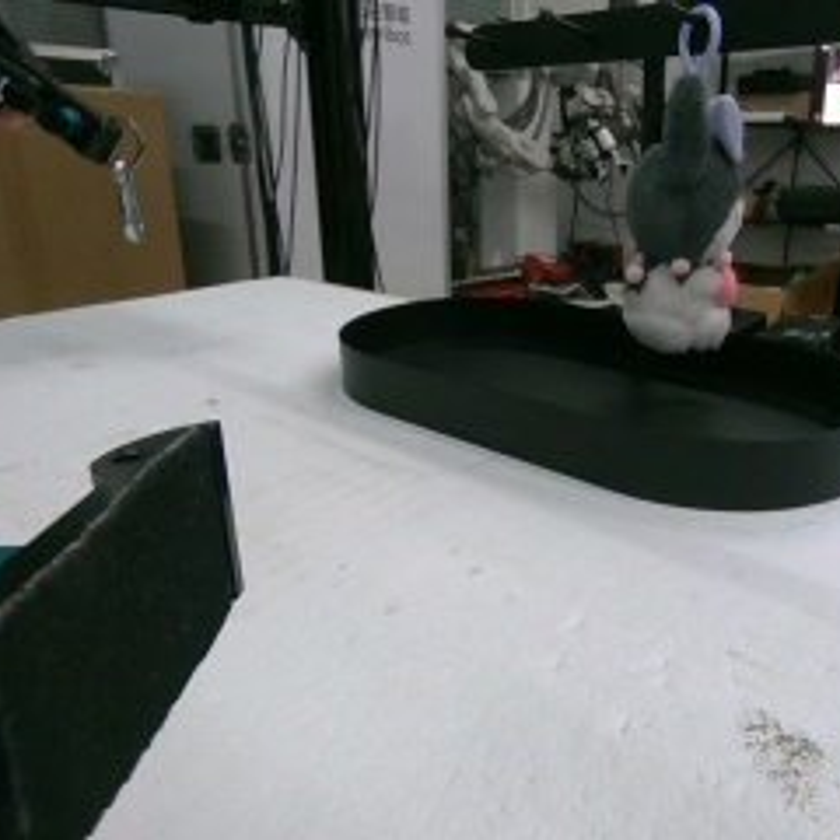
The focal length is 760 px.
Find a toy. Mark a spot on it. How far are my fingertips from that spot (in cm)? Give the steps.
Where the fingertips would meet: at (574, 463), depth ≈ 11.2 cm
Toy: at (687, 201), depth ≈ 34.5 cm
Forward = object depth - fingertip depth = 34.5 - 11.2 = 23.3 cm
Right of the fingertips ≈ 7.0 cm
Down from the fingertips ≈ -10.5 cm
Straight-line distance = √(forward² + right² + down²) = √(23.3² + 7.0² + (-10.5)²) = 26.5 cm
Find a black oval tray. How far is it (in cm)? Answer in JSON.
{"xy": [778, 397], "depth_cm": 39.9}
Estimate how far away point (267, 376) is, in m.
0.451
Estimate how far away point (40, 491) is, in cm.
30.3
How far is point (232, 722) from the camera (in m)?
0.185
